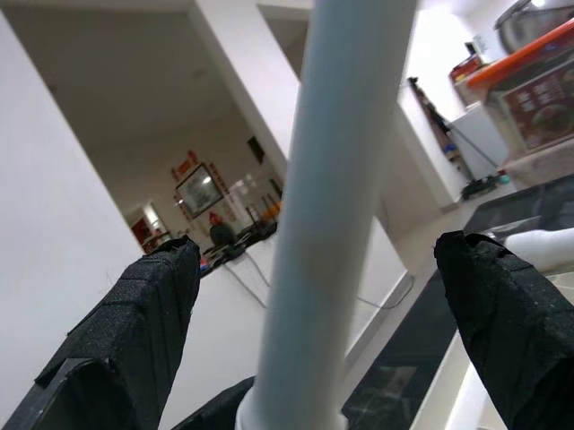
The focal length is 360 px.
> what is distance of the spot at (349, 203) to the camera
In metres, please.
0.082 metres
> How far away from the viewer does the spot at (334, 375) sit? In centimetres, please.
8.8 centimetres
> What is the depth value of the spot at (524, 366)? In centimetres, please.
6.8 centimetres
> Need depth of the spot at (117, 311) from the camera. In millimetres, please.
69 millimetres
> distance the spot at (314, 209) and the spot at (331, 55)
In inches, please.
1.3 inches
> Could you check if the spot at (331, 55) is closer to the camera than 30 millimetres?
nope
